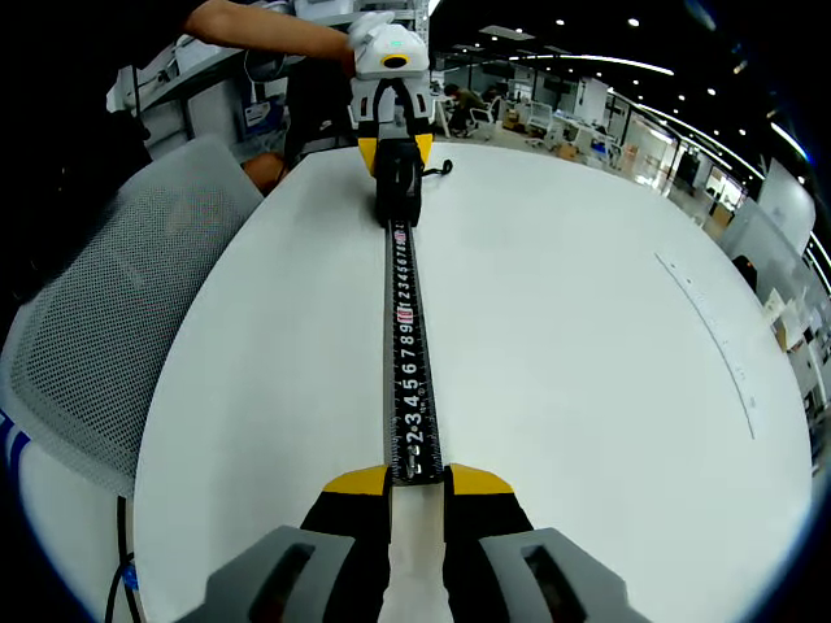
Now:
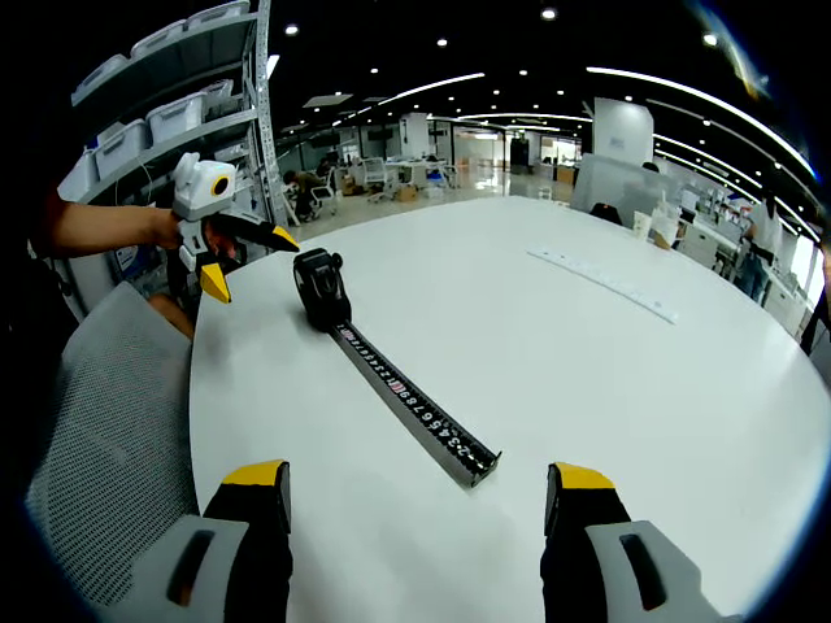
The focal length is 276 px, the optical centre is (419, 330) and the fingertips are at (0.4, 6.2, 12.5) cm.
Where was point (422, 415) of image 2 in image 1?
[404, 365]
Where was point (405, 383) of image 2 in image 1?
[417, 316]
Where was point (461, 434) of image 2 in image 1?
[428, 415]
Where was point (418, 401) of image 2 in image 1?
[414, 345]
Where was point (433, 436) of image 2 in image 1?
[393, 397]
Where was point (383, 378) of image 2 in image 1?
[398, 298]
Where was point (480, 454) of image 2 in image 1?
[428, 456]
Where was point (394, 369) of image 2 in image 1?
[417, 294]
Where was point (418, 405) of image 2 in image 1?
[410, 349]
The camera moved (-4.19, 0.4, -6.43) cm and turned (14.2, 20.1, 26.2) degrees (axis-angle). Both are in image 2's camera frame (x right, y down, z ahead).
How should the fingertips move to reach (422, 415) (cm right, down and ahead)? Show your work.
In image 1: (404, 365)
Lens distortion: small
With the camera's turn undone = (404, 365) rotated by (-14.2, -20.1, -26.2) degrees = (337, 470)
Shift in x = 337 − 422 = -85 px
Pixels from centre = 337 − 419 = -82 px
Depth = (focal length × move right − pixels from centre × move ahead) / shift = (276 × (-4.19) − (-82) × (-6.43)) / (-85) = (-1156.44 − 527.26) / (-85) = -1683.7 / (-85) = 19.8 cm
Right of the camera ≈ 0.2 cm
Down from the camera ≈ 6.4 cm
Offset = (right, down, depth) − fingertips = (0.2, 6.4, 19.8) − (0.4, 6.2, 12.5) = (-0.2, 0.2, 7.3) cm
Is that point where the fingertips would close? no
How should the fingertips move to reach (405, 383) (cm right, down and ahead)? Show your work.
In image 1: (417, 316)
Lens distortion: small
With the camera's turn undone = (417, 316) rotated by (-14.2, -20.1, -26.2) degrees = (328, 411)
Shift in x = 328 − 405 = -77 px
Pixels from centre = 328 − 419 = -91 px
Depth = (focal length × move right − pixels from centre × move ahead) / shift = (276 × (-4.19) − (-91) × (-6.43)) / (-77) = (-1156.44 − 585.13) / (-77) = -1741.57 / (-77) = 22.6 cm
Right of the camera = (x − centre x) × depth / focal length = (405 − 419) × 22.6 / 276 = -1.1 cm
Down from the camera = (y − centre y) × depth / focal length = (383 − 330) × 22.6 / 276 = 4.3 cm
Offset = (right, down, depth) − fingertips = (-1.1, 4.3, 22.6) − (0.4, 6.2, 12.5) = (-1.5, -1.9, 10.1) cm
Is that point where the fingertips would close? no
